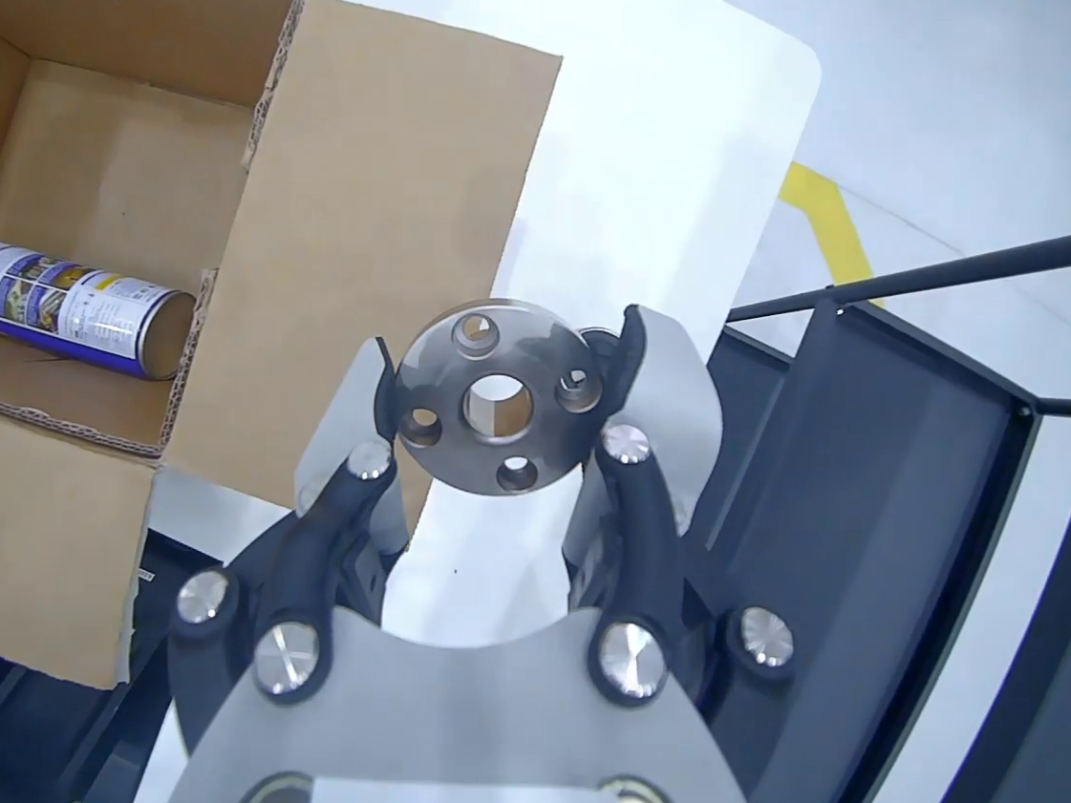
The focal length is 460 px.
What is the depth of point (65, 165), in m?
0.35
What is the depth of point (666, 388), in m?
0.09
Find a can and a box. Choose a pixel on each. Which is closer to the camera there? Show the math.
Can: pixel (101, 318), depth: about 28.9 cm
Box: pixel (118, 73), depth: about 34.3 cm
Comparison: 28.9 < 34.3
Closer to the camera: can
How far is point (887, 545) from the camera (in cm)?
57.9
